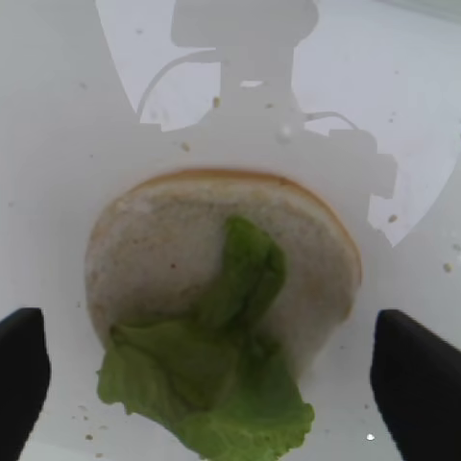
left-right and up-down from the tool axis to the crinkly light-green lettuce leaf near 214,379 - 0.1cm to the right, 2.1cm down
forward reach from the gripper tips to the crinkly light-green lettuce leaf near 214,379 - 1.2cm
